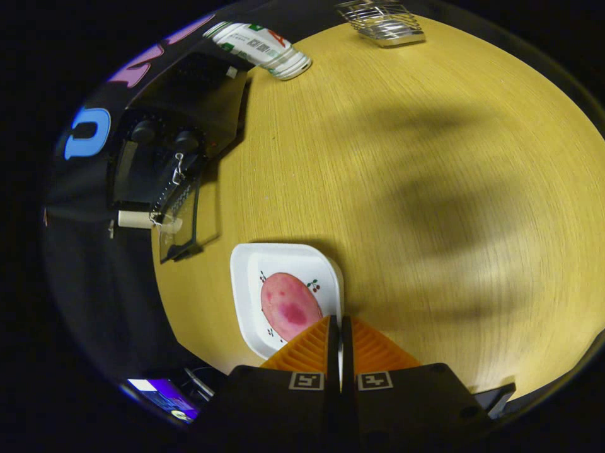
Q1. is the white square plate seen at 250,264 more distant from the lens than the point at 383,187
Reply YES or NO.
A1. YES.

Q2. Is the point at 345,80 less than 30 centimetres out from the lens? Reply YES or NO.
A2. YES.

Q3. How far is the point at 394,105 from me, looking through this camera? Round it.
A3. 14 centimetres.

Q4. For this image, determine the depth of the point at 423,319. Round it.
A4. 13 centimetres.

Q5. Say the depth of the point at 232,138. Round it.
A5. 26 centimetres.

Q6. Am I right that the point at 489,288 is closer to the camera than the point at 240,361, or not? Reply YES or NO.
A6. YES.

